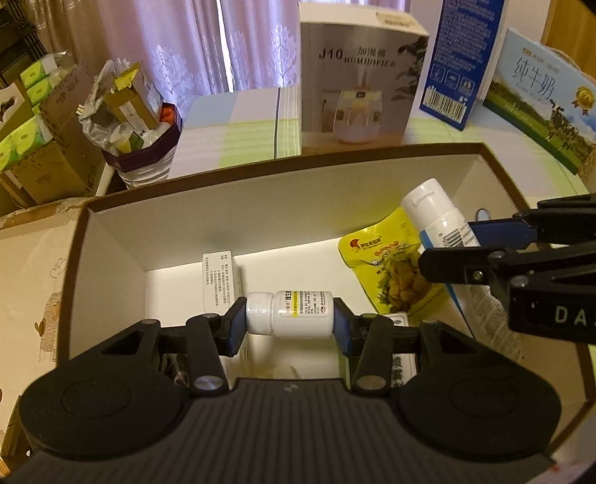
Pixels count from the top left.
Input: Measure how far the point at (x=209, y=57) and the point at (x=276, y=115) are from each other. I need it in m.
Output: Approx. 0.900 m.
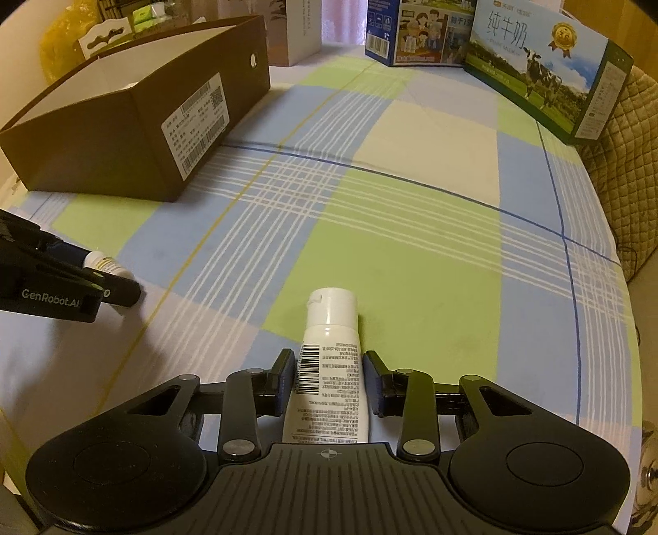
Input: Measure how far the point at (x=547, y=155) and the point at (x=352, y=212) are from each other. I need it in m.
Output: Approx. 0.290 m.
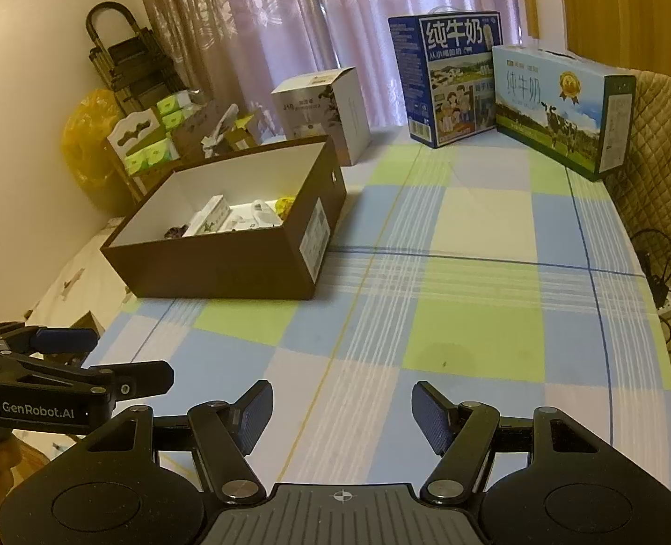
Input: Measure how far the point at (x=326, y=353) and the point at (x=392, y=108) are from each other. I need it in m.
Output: Approx. 1.390 m.
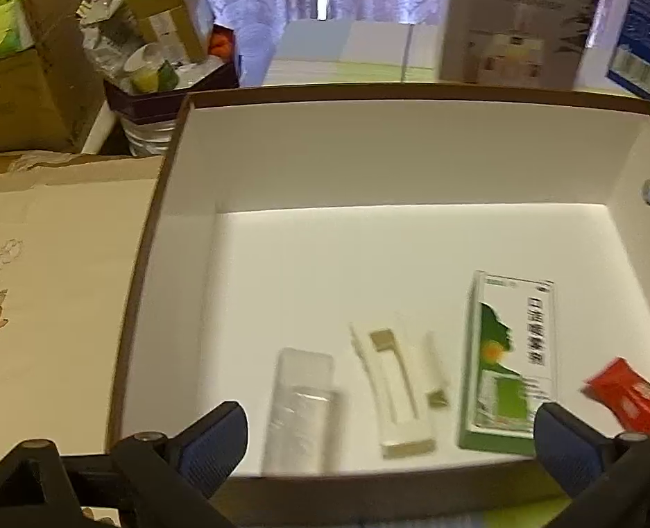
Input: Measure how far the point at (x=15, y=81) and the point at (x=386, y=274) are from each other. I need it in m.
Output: Approx. 0.746 m.
